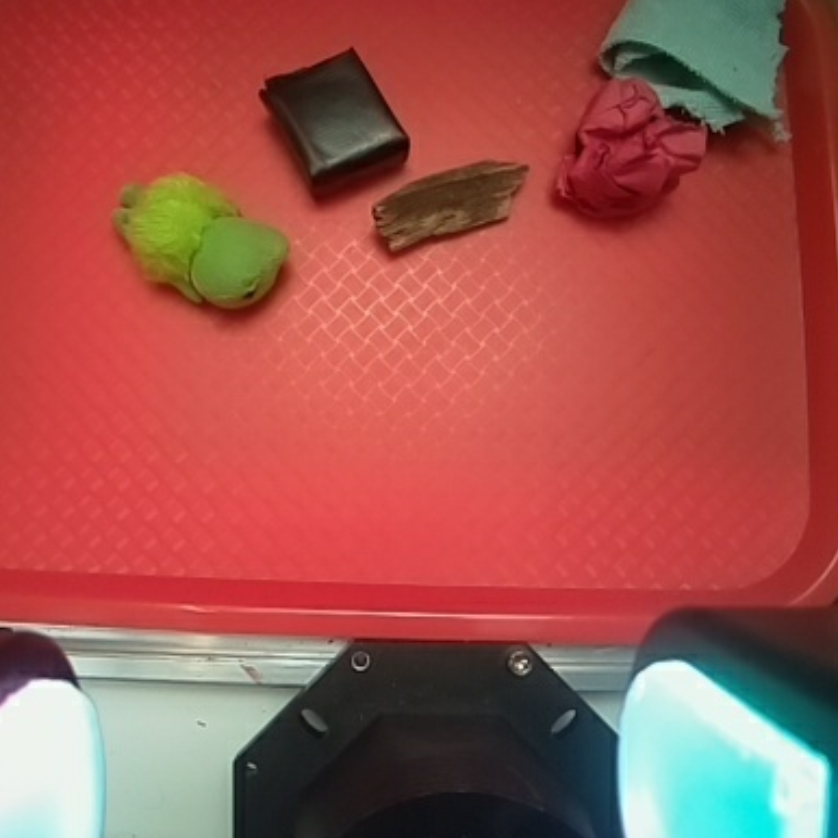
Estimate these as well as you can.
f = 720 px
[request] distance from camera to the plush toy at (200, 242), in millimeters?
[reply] 271 millimeters or so.
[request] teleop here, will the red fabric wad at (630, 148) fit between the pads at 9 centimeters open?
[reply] yes
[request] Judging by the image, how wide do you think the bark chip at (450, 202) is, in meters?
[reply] Looks like 0.025 meters.
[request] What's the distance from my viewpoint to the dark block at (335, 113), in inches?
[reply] About 11.1 inches from the camera.
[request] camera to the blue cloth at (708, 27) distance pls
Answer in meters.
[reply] That's 0.292 meters.
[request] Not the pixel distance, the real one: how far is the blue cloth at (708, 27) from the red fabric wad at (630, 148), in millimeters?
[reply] About 82 millimeters, straight-line.
